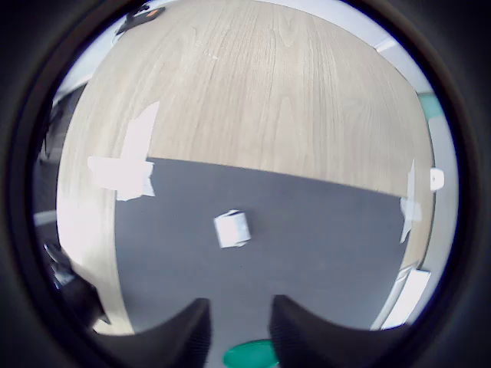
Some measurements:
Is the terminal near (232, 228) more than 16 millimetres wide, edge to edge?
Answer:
Yes
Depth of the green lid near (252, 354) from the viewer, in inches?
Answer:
Approximately 7.2 inches
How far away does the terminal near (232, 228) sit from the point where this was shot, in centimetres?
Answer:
Approximately 17.4 centimetres
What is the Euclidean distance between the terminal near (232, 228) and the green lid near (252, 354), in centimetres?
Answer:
Approximately 18.2 centimetres
